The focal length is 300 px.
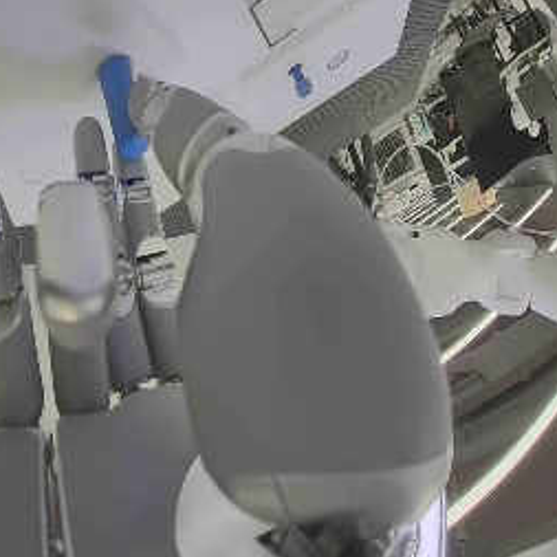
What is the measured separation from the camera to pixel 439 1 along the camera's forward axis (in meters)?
0.233

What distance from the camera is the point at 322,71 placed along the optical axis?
0.791 ft

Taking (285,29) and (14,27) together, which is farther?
(285,29)

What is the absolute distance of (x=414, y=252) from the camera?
0.388m

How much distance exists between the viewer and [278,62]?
0.194m

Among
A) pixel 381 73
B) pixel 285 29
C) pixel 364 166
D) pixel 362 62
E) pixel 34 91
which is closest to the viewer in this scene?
pixel 34 91

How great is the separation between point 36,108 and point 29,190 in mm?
90

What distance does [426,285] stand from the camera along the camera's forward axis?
1.272 ft

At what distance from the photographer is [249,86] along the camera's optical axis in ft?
0.681

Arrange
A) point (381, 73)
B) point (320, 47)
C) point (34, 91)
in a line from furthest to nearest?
1. point (381, 73)
2. point (320, 47)
3. point (34, 91)

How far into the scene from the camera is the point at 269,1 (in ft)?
0.372

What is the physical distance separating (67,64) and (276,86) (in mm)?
172

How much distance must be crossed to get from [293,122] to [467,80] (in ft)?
6.609

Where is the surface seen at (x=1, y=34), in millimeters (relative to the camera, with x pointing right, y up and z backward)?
(-104, 72, -61)

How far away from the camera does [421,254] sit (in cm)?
39.2

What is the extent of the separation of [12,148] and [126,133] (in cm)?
9.3

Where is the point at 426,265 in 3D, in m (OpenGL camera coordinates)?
(0.203, 0.007, -0.391)

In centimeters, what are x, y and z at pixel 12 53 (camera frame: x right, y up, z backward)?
(-10.8, 7.1, -7.2)

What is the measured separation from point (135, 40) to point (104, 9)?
26 millimetres

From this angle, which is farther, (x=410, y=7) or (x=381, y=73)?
(x=381, y=73)

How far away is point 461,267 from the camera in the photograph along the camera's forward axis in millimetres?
416

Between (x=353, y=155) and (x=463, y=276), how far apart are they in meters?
0.463

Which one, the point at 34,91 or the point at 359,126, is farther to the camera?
the point at 359,126
